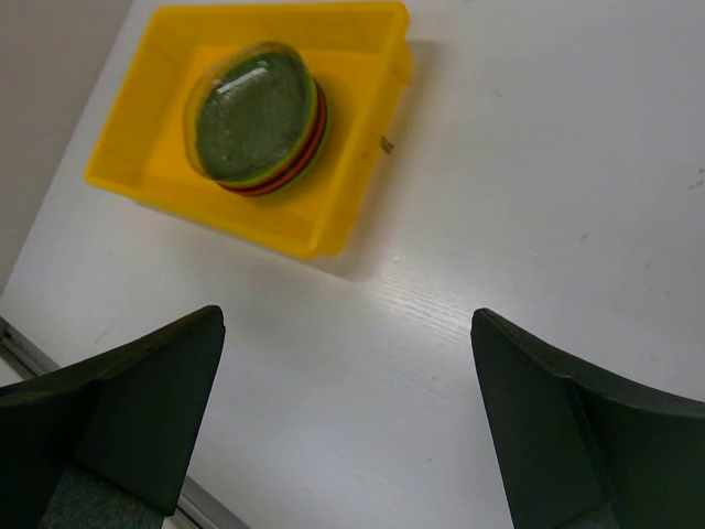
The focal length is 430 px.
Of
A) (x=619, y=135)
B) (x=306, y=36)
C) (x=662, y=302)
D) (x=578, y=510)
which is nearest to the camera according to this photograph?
(x=578, y=510)

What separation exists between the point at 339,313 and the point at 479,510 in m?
0.194

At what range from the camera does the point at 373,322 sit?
1.269ft

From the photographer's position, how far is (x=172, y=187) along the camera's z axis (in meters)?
0.546

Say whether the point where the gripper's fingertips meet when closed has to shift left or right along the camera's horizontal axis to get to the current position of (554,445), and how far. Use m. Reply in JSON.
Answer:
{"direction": "right", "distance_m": 0.044}

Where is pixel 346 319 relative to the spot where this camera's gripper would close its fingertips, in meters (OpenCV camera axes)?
(-0.009, 0.034, 0.250)

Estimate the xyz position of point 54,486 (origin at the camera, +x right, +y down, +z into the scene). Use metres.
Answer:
(-0.050, 0.036, 0.069)

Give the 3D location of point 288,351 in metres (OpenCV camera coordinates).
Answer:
(-0.072, 0.086, 0.418)

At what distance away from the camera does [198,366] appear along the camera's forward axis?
12.7cm

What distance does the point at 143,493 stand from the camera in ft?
0.315

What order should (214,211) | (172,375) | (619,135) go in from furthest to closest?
(214,211) → (619,135) → (172,375)

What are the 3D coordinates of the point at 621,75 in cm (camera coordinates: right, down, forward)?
(20.9, -15.0, 34.4)

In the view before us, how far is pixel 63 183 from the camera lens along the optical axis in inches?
26.11

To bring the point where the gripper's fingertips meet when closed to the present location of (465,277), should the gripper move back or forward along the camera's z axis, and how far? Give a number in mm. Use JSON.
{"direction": "forward", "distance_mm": 212}

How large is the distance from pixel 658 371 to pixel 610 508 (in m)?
0.275

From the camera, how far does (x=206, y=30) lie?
539mm

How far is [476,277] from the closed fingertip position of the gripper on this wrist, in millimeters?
230

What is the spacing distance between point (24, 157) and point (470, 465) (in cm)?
73.4

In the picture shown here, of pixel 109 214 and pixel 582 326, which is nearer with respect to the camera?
pixel 582 326

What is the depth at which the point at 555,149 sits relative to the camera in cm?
35.3

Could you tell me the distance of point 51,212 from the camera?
0.659 metres

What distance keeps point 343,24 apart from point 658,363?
0.399 metres

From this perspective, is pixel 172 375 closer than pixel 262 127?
Yes

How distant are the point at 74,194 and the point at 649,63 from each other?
0.728 meters

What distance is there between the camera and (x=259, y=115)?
1.450 feet

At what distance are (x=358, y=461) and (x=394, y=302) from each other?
137 mm

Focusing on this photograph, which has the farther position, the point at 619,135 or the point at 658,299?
the point at 619,135
